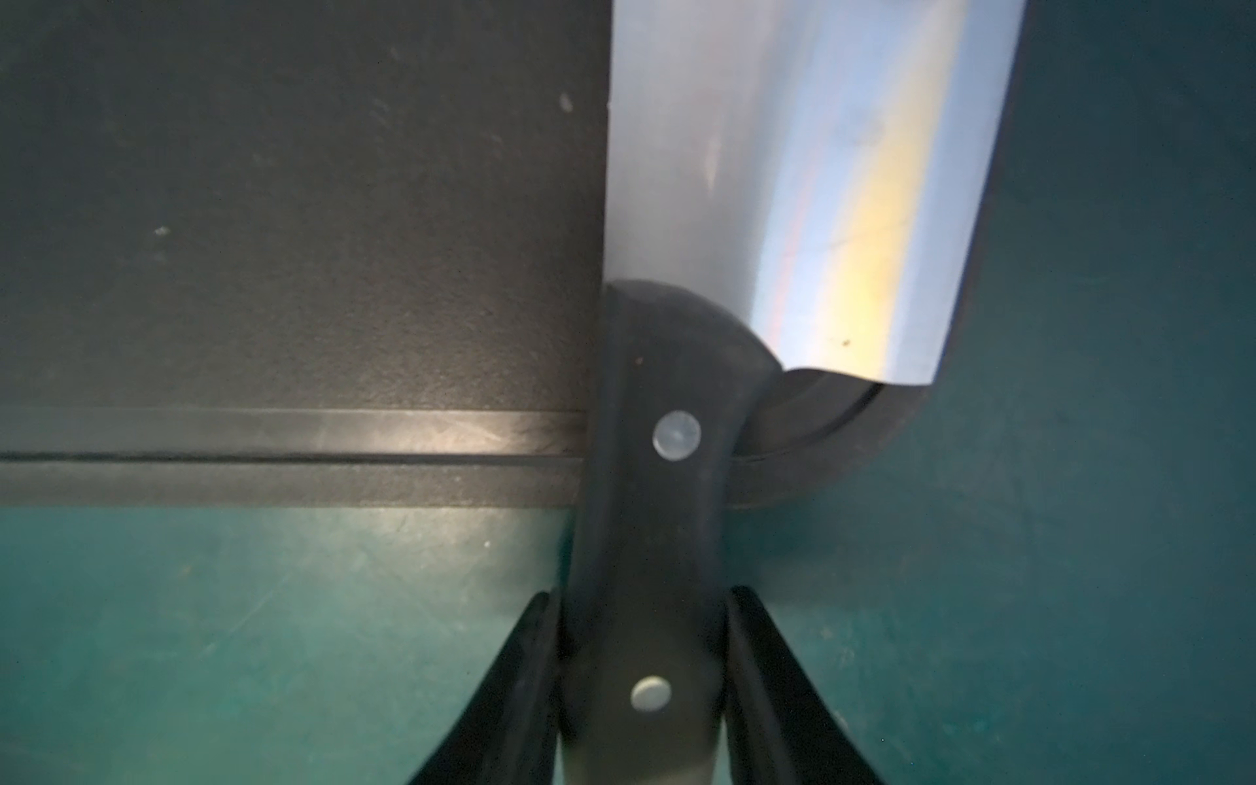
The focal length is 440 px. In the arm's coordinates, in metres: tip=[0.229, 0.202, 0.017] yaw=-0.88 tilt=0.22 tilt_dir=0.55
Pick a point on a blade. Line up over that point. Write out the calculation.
Blade: at (844, 181)
Going straight down, the gripper lands at: (647, 639)
Offset right in the picture ~ 0.030 m
Offset up in the picture ~ 0.084 m
Picture right, in the arm's axes = (cos(yaw), sin(yaw)) = (cos(-0.88), sin(-0.88)) = (0.637, -0.771)
Picture up, in the arm's axes = (-sin(yaw), cos(yaw)) = (0.771, 0.637)
Move = offset right * picture right + offset up * picture up = 0.030 * (0.637, -0.771) + 0.084 * (0.771, 0.637) = (0.084, 0.030) m
Target = tip + move = (0.229, 0.202) + (0.084, 0.030) = (0.313, 0.232) m
Distance to move = sqrt(0.084**2 + 0.030**2) = 0.089 m
Lined up before the move (within 0.02 m)? 0.089 >= 0.02, so no
